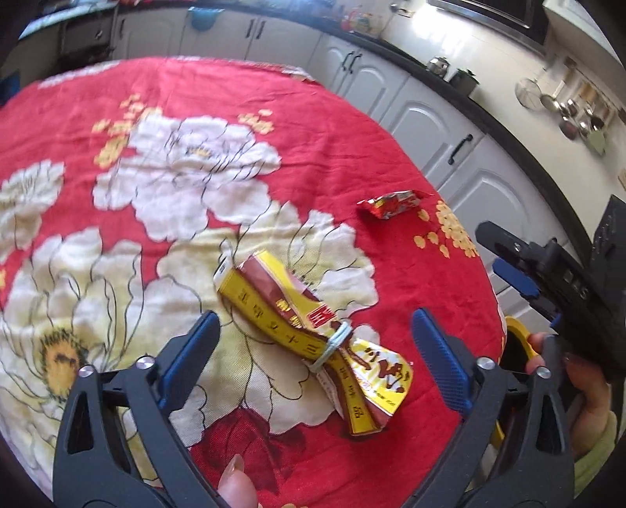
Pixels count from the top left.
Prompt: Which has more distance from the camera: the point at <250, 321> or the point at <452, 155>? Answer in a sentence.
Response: Of the point at <452, 155> and the point at <250, 321>, the one sitting further away is the point at <452, 155>.

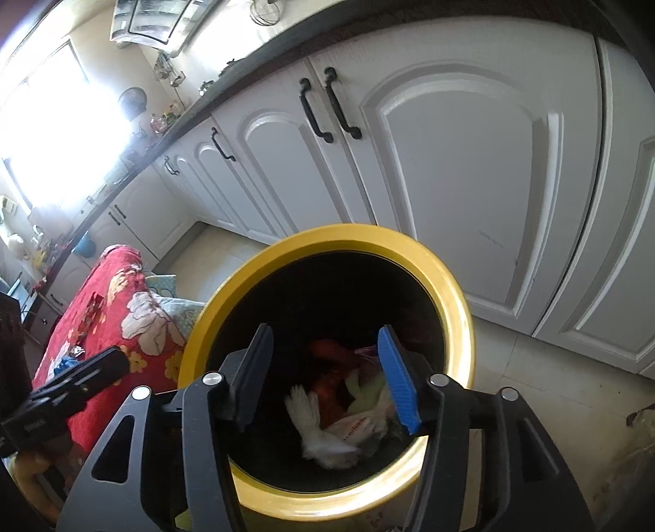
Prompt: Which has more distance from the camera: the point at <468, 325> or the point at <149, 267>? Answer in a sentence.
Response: Of the point at <149, 267> and the point at <468, 325>, the one sitting further away is the point at <149, 267>.

